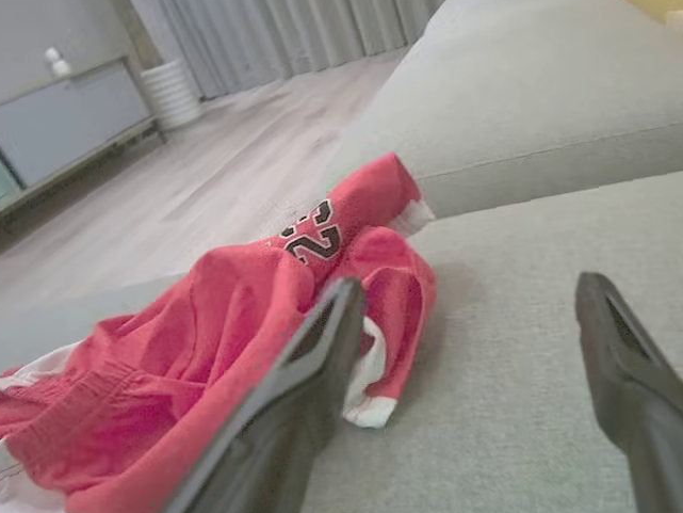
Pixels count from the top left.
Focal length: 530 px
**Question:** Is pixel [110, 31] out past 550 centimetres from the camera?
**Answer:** No.

